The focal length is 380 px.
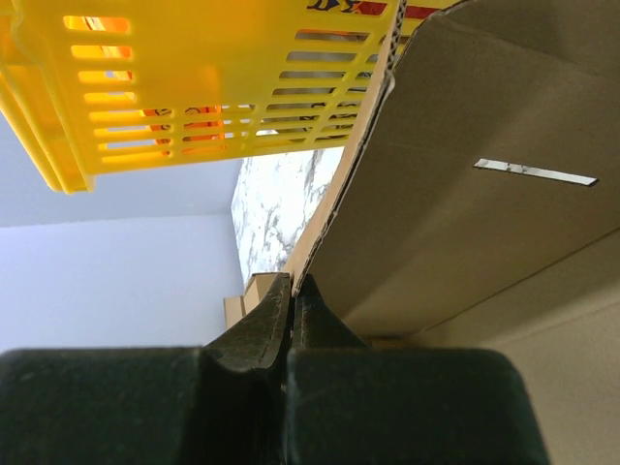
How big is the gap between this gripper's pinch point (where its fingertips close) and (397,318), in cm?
11.6

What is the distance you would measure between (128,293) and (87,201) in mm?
209

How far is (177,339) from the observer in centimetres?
79.7

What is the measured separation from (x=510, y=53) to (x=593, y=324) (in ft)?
0.466

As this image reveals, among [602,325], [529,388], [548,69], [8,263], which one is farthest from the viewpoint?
[8,263]

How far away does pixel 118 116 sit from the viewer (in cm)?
21.3

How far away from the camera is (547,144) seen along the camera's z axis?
11.8cm

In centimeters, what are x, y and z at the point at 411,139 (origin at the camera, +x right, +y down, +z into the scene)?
(2.8, -2.8, 11.0)

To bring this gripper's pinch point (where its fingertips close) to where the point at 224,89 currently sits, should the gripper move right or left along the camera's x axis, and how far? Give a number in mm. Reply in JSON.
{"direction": "left", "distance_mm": 43}

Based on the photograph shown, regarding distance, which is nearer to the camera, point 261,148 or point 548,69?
point 548,69

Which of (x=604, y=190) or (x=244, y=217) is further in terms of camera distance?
(x=244, y=217)

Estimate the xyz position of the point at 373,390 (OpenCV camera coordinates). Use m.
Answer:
(0.005, 0.013, 0.032)

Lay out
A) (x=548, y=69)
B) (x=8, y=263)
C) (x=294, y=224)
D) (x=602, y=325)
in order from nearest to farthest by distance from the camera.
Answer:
(x=548, y=69), (x=602, y=325), (x=294, y=224), (x=8, y=263)

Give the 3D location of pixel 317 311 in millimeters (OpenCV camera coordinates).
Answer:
(1, 21, 104)

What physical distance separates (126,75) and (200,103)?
41 millimetres

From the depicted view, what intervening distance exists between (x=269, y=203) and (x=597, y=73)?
1.824ft

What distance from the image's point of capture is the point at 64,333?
735 millimetres

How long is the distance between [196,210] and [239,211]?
0.141 meters

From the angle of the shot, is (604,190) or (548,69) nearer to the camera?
(548,69)

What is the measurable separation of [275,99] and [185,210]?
74.8cm

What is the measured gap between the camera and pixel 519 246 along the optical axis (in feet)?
0.563

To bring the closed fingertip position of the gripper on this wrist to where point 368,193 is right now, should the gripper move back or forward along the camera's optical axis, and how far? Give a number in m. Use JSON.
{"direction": "back", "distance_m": 0.020}

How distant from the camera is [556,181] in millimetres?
134

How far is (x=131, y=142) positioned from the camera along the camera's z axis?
24.7 centimetres

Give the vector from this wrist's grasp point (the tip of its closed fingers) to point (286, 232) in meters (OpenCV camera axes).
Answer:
(-0.033, -0.022, 0.417)

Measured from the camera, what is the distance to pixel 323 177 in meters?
0.432

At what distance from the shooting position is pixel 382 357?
0.110 ft
